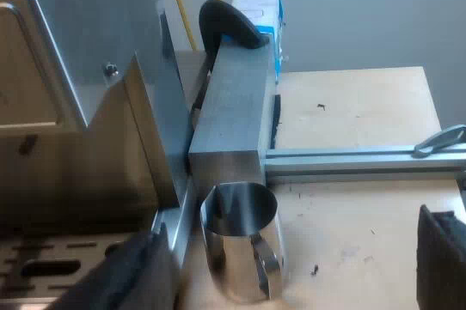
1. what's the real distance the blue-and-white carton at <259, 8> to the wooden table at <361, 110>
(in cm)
27 cm
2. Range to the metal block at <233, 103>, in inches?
25 in
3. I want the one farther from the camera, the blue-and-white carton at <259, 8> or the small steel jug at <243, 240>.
the blue-and-white carton
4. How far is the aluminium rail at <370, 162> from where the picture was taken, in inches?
24 in
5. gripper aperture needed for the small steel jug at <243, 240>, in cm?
7 cm
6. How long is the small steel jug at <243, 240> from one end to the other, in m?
0.11 m
